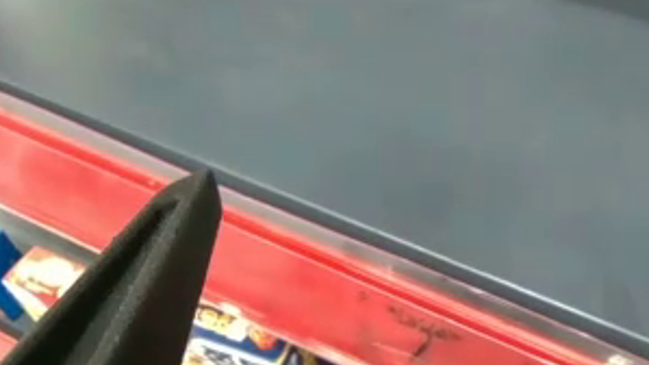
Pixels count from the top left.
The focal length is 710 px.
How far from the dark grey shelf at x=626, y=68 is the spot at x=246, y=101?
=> 14.7 cm
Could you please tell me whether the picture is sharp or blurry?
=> The picture is rather blurry, with little fine detail visible.
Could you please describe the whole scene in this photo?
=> A smooth, dark grey surface fills the upper part of the view, bordered by a red strip with a clear edge that runs diagonally across the photo. A dark, pointed gripper finger reaches in from the lower left. Below the red strip, some colourful printed items are partly visible.
